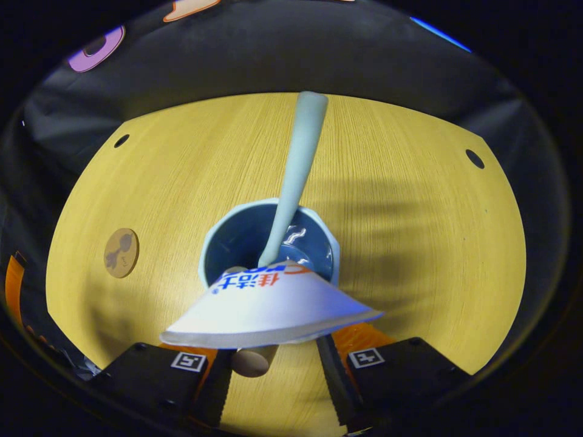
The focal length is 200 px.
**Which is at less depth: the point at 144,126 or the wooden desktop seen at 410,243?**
wooden desktop seen at 410,243

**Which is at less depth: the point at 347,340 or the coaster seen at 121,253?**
point at 347,340

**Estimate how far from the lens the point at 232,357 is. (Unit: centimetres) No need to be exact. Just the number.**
7

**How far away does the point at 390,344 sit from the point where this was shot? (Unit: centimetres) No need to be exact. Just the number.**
7

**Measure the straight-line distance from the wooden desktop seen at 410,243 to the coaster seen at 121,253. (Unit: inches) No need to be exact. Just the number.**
15

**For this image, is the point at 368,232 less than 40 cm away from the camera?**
yes

